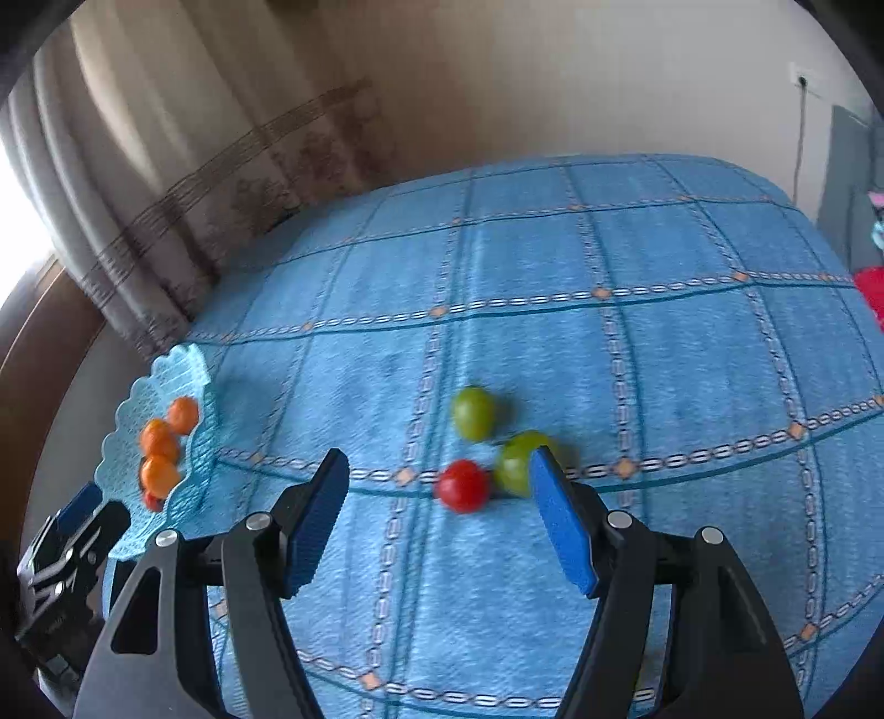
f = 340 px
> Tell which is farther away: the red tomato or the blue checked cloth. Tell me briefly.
The blue checked cloth.
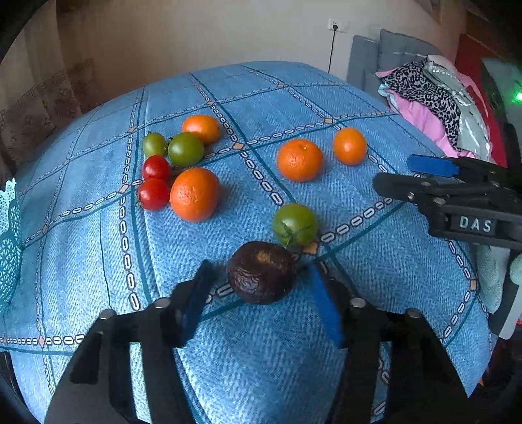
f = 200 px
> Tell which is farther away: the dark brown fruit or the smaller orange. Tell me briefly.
The smaller orange.
